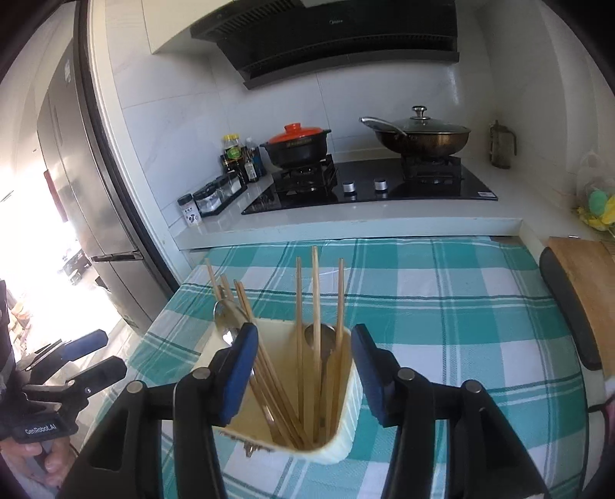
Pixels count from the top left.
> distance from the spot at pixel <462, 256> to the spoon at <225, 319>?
Roughly 45.0 cm.
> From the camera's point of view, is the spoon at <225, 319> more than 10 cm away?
Yes.
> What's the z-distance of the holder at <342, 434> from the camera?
Roughly 14.7 cm.
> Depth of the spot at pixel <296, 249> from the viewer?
Roughly 56.9 cm.
